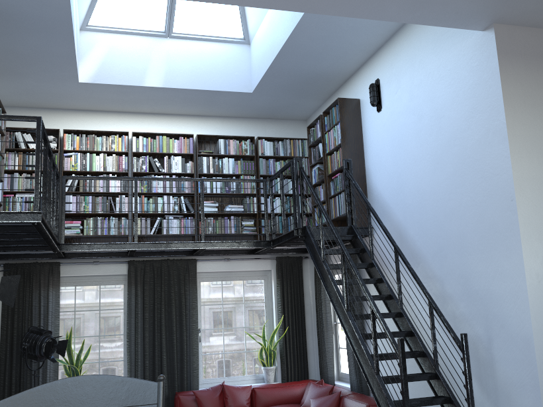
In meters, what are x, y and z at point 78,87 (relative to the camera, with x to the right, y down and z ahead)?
(-2.45, -1.48, 7.49)

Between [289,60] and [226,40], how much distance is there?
1.38 metres

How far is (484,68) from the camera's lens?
4.87 m

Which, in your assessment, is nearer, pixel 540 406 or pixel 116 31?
pixel 540 406

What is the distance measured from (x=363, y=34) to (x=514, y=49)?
199 centimetres

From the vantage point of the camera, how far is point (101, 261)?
26.1 feet

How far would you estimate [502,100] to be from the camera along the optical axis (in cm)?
464

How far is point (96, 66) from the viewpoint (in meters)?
7.44

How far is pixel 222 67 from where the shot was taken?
790 cm

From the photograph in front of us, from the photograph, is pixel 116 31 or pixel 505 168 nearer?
pixel 505 168

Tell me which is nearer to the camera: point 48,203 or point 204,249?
point 48,203

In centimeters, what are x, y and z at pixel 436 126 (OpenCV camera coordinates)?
(158, -74, 559)

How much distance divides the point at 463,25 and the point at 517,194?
4.78ft

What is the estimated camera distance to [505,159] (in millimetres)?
4609

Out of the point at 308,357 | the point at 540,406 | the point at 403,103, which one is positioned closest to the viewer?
the point at 540,406

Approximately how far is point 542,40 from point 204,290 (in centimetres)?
551

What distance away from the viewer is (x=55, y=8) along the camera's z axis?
5578mm

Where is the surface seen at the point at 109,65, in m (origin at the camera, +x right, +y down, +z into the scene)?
(-2.06, -1.75, 7.49)

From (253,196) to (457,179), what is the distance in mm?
3924

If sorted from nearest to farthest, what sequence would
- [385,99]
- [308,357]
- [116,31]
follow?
[385,99], [116,31], [308,357]

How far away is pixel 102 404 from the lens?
4.81ft

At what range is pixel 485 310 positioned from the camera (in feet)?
15.9

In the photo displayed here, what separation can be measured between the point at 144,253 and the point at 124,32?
2949mm
